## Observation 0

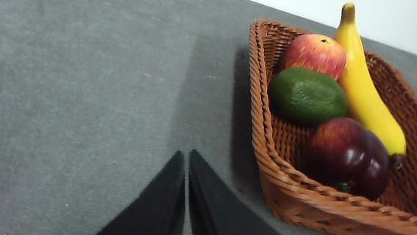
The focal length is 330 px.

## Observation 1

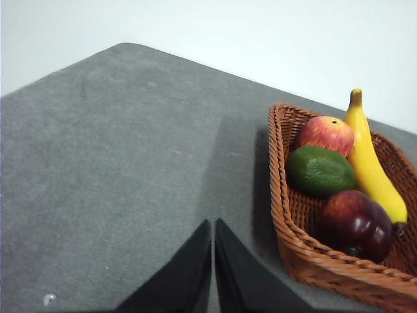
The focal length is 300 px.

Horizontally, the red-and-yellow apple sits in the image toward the right.
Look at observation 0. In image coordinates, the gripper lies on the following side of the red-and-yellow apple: left.
